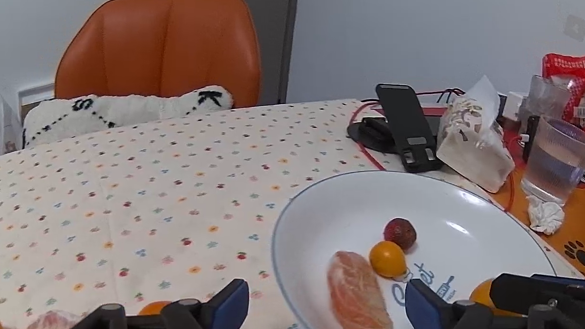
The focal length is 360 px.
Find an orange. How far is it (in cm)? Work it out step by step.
Position in the image: (386, 256)
Edge pixels: (379, 242), (396, 277)
Size in pixels = √((396 − 379)² + (277 − 242)²) = 39 px
Real size ≈ 2.7 cm
Depth = focal length × real size / size in pixels = 360 × 2.7 / 39 = 24.9 cm
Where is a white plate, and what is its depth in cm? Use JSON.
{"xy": [468, 241], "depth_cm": 27.9}
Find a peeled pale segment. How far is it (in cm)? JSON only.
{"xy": [357, 299], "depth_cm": 20.0}
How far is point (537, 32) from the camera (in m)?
0.679
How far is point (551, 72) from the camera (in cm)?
51.6
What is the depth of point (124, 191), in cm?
29.1
